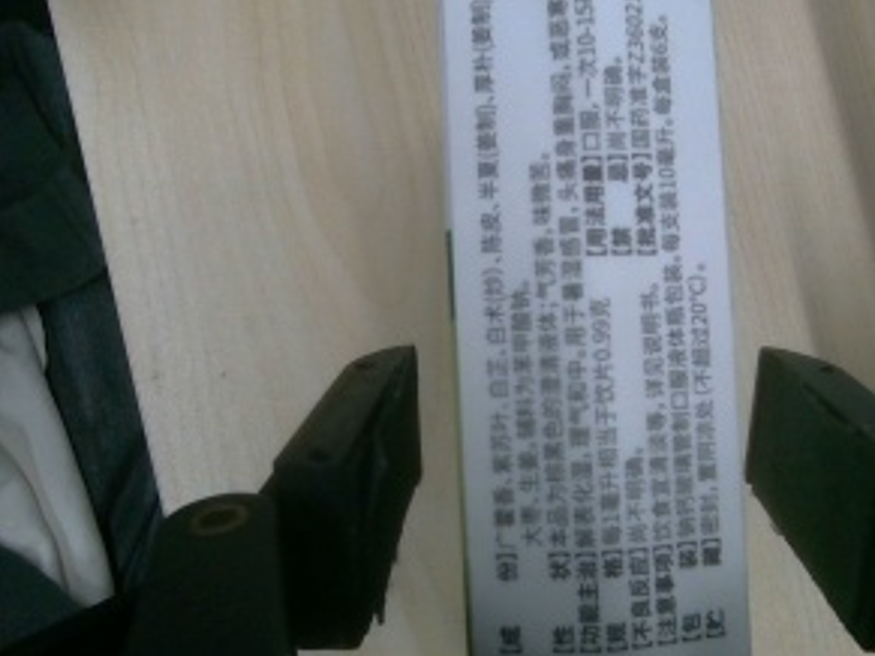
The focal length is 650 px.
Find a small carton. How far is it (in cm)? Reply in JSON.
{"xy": [581, 335], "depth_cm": 6.4}
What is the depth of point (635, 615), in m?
0.06
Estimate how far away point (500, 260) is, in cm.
6.4
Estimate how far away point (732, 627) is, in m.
0.06
